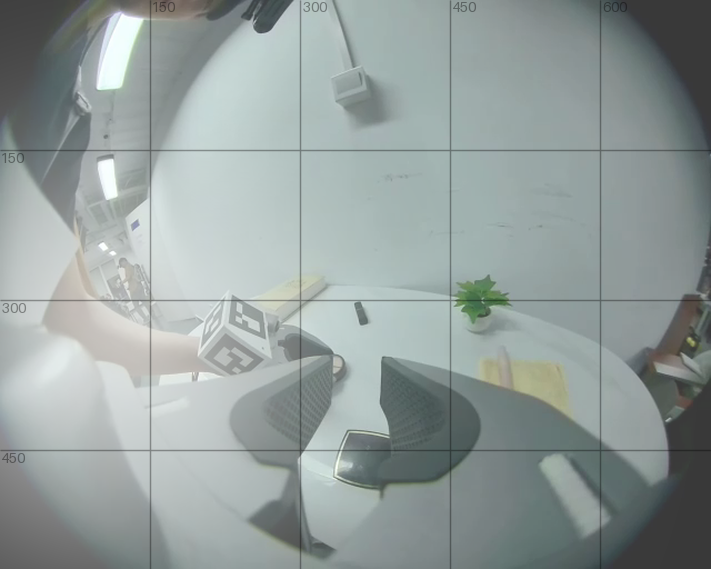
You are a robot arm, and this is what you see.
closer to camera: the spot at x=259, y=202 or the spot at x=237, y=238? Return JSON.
{"value": "spot at x=259, y=202"}
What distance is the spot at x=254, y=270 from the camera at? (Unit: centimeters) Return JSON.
{"value_cm": 76.2}
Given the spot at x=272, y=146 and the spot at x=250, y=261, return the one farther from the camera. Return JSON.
{"value": "spot at x=250, y=261"}
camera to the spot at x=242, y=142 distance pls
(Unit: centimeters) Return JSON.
{"value_cm": 47.4}
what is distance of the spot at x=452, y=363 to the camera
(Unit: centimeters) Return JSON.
{"value_cm": 24.7}
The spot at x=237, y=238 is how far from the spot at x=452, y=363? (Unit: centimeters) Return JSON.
{"value_cm": 95.9}
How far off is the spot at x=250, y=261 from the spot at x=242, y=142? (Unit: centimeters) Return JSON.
{"value_cm": 53.3}
